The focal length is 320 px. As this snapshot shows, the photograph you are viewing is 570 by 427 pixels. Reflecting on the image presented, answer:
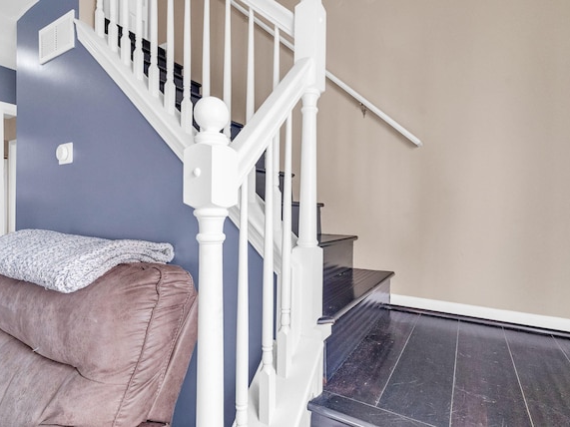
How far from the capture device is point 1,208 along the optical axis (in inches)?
113

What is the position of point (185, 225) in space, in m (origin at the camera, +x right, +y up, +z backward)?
(-0.36, -0.05, -1.17)

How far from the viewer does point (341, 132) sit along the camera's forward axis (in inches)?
76.4

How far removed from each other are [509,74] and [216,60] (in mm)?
1944

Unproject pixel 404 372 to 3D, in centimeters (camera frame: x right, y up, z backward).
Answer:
(40, -53, -106)

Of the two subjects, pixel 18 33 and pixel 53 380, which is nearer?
pixel 53 380

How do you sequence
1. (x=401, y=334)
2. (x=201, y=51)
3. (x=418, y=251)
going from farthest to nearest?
(x=201, y=51) > (x=418, y=251) > (x=401, y=334)

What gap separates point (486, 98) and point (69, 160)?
6.79 ft

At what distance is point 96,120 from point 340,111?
130 cm

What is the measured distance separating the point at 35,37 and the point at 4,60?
1619mm

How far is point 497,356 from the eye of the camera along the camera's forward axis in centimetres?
119

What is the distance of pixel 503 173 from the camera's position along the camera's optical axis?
1536 millimetres

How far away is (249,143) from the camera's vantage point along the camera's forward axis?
2.51 ft

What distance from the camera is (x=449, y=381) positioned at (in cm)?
101

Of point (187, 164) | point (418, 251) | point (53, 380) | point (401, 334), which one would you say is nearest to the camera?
point (187, 164)

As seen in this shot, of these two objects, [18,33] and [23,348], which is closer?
[23,348]

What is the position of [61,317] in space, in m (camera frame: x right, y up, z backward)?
(-0.66, -0.31, -0.96)

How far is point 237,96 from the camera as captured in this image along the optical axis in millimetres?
2423

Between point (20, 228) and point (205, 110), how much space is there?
5.98ft

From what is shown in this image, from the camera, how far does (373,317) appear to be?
1.51m

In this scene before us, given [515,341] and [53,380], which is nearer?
[53,380]

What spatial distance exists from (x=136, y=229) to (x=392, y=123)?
1.36m

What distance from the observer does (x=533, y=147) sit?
1.48 m
